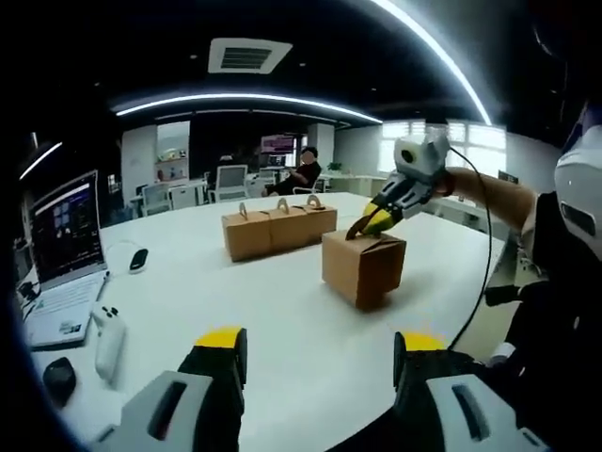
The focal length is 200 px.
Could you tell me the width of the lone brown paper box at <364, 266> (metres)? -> 0.127m.
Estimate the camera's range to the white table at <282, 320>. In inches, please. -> 10.0in.
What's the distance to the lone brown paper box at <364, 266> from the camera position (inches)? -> 9.9in.
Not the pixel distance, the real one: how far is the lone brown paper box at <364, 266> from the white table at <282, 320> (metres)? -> 0.132m.
